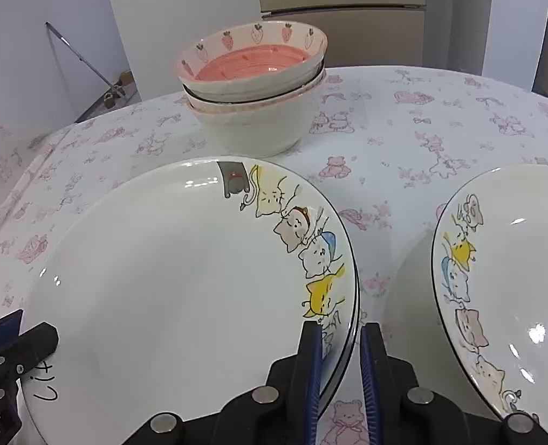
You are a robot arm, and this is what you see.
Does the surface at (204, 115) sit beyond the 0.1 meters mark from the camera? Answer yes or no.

Yes

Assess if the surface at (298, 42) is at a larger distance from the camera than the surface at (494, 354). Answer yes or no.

Yes

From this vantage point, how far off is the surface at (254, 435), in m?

0.062 meters

